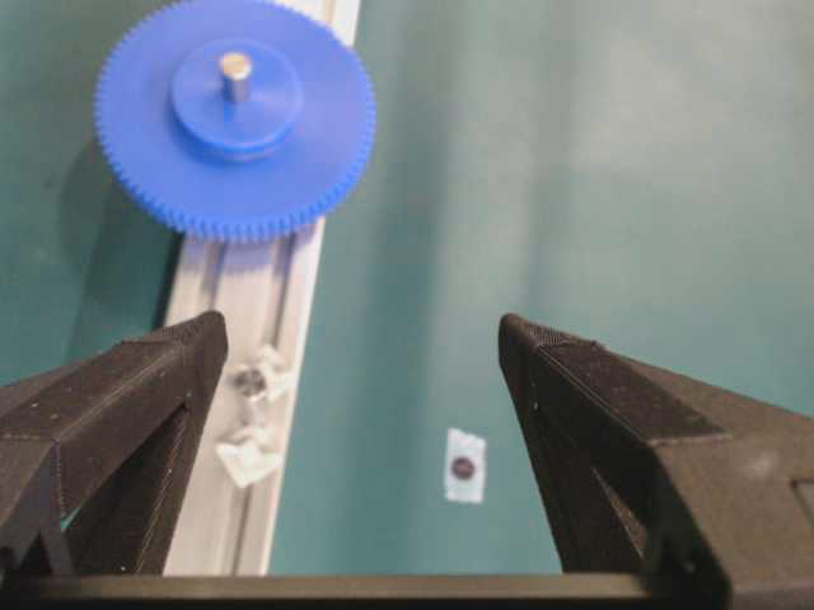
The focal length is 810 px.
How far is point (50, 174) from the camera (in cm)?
37.4
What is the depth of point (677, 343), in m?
0.394
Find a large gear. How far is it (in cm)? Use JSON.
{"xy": [227, 168], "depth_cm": 33.4}
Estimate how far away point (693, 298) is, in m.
0.407
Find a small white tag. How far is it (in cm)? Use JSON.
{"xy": [464, 473], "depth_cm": 35.4}
